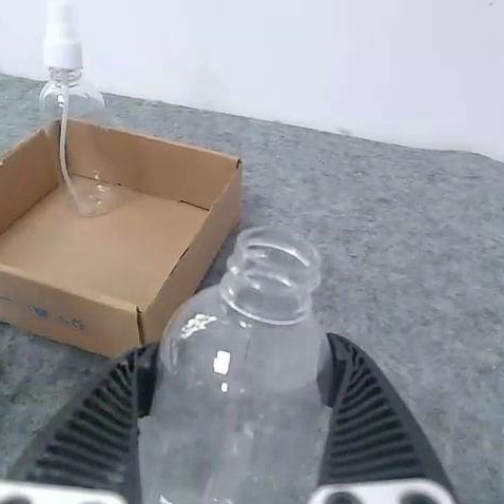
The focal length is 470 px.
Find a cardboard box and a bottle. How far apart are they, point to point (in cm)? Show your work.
Cardboard box: pixel (1, 247), depth ~ 35.0 cm
Bottle: pixel (231, 427), depth ~ 11.6 cm
Offset in the image plane ~ 18.7 cm
Depth offset = 35.0 - 11.6 = 23.4 cm
Distance = sqrt(offset in the image plane**2 + depth offset**2) = sqrt(18.7**2 + 23.4**2) = 30.0 cm
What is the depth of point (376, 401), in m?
0.100
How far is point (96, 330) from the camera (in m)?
0.270
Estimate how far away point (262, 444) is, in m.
0.118
